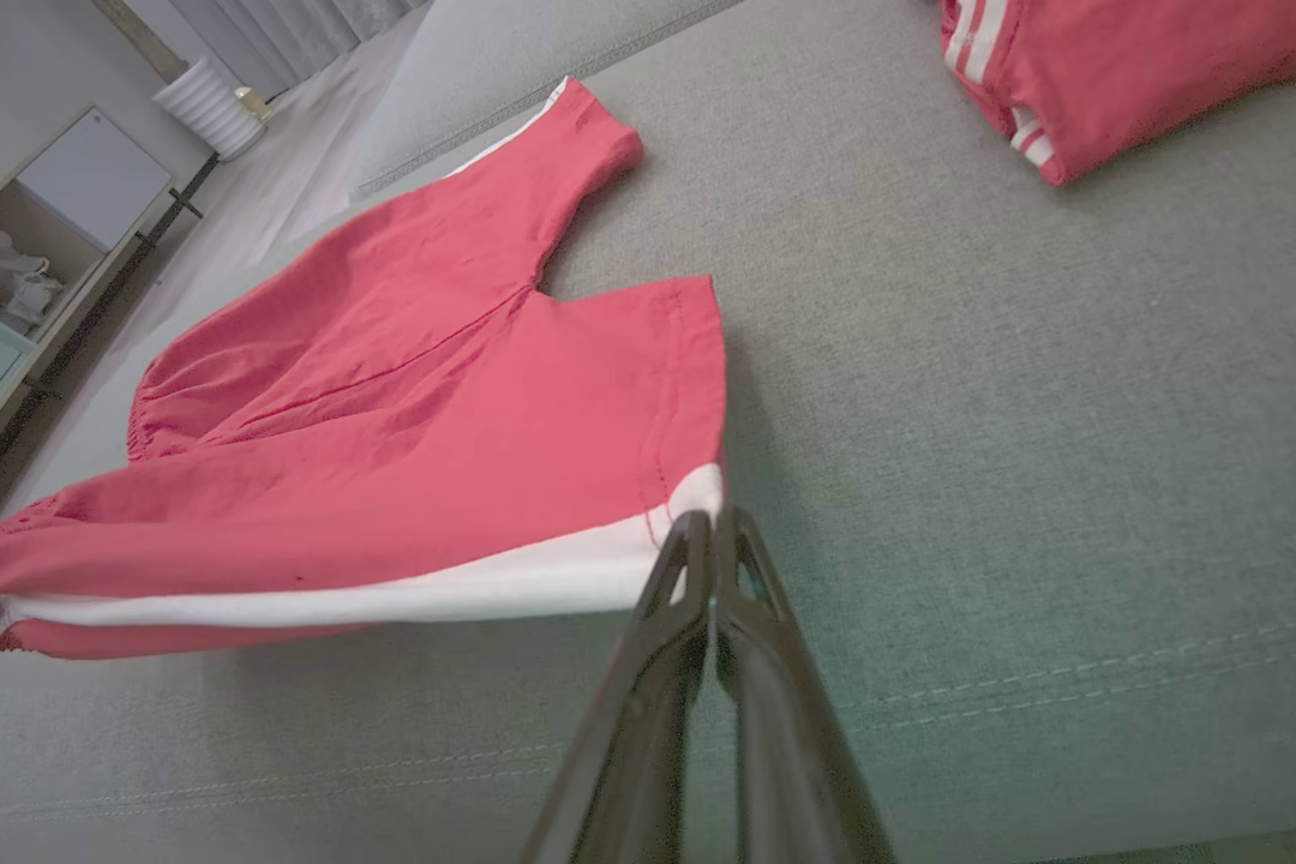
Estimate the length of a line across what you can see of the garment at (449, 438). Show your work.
True span ≈ 24.6 cm
Opposite edges: (110, 656), (701, 276)
Apparent span = √((701 - 110)² + (656 - 276)²) = 703 px
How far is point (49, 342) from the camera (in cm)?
177.1
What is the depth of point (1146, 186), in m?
0.189
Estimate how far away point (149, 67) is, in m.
2.612
